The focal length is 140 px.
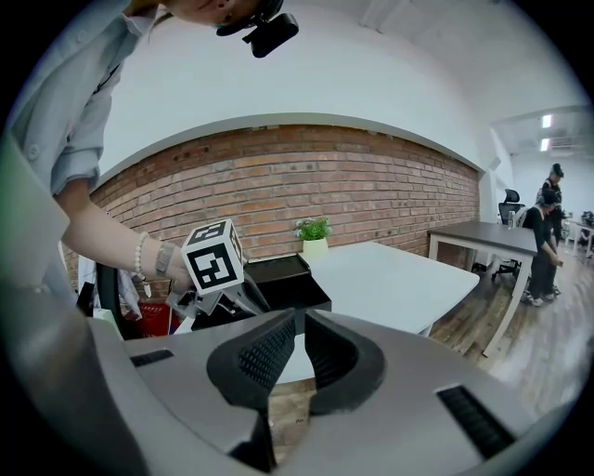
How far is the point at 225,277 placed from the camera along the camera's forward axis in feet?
0.540

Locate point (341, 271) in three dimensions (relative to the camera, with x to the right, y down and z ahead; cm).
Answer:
(14.8, 11.1, 48.4)

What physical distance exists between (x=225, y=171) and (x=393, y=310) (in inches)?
34.31

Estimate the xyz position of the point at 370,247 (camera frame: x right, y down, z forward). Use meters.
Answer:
(0.373, 0.041, 0.691)

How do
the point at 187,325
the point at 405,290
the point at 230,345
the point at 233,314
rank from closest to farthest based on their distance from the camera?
1. the point at 230,345
2. the point at 233,314
3. the point at 187,325
4. the point at 405,290

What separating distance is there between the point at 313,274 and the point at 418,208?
3.211ft

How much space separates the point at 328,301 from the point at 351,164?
787 millimetres

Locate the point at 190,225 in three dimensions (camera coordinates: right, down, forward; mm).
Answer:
(-593, -79, 656)

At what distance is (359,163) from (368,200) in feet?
0.756

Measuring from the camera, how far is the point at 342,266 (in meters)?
0.521

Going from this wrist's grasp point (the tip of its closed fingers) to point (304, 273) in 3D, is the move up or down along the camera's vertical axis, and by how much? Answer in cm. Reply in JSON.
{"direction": "down", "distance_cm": 2.7}

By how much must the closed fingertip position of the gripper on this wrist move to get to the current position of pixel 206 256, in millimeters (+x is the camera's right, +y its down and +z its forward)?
(-106, -33, 46)

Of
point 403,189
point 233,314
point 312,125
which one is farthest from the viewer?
point 403,189

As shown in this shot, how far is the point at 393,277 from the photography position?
0.374m

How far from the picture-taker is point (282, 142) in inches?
26.17

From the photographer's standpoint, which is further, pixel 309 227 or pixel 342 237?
pixel 342 237

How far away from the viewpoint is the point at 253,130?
63.0 centimetres

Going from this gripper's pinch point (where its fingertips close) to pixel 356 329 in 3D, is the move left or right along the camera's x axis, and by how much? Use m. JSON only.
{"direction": "right", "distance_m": 0.037}

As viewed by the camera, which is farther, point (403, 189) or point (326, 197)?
point (403, 189)

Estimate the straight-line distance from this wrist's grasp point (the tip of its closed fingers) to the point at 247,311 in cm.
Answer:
14.6

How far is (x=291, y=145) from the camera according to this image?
2.211 ft

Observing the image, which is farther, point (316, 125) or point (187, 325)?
point (316, 125)

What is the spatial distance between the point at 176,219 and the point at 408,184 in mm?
1497

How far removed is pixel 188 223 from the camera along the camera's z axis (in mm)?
652

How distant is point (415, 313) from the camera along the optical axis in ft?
0.714

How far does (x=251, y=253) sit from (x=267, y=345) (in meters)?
0.705

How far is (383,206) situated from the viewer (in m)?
0.804
